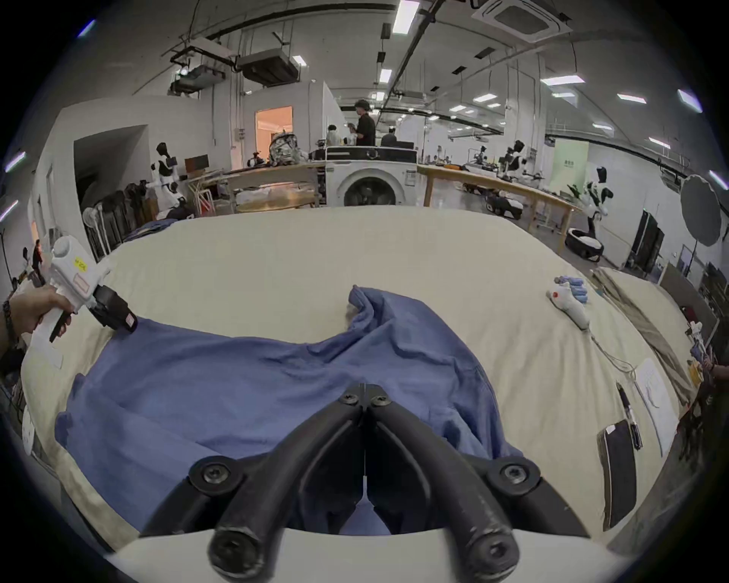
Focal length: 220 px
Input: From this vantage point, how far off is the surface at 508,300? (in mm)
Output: 367
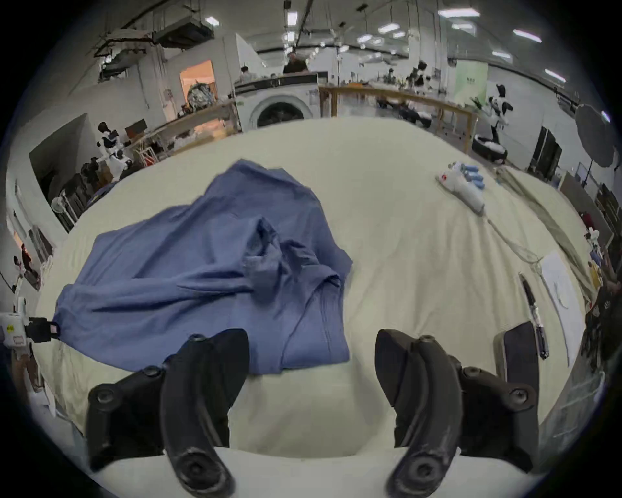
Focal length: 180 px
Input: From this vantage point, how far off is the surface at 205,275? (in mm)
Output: 192
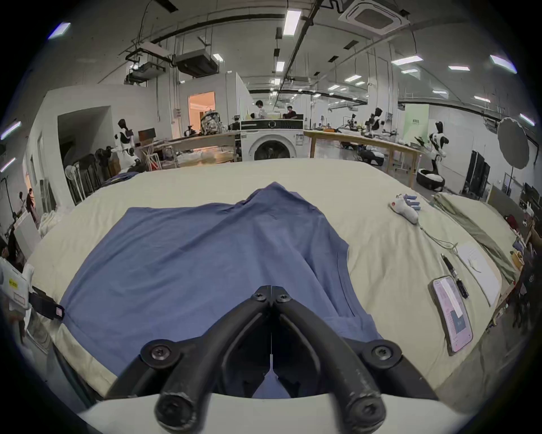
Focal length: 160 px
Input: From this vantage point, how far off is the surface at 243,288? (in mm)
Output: 240
